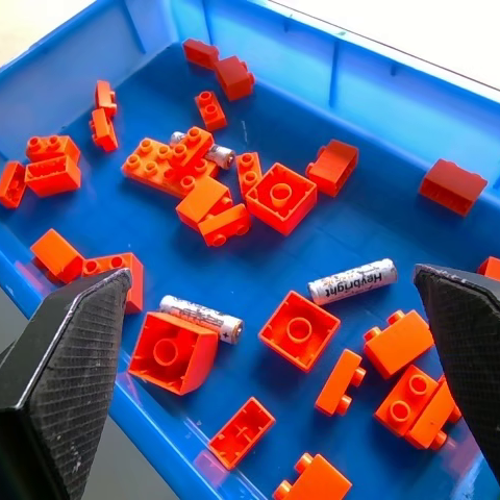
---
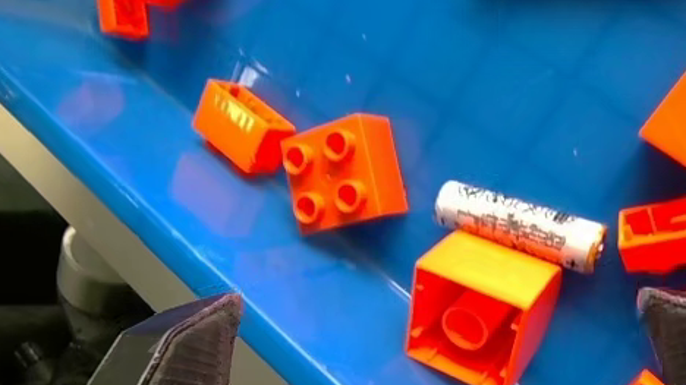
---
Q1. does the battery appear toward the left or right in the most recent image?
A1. Right.

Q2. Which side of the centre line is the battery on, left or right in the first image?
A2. Right.

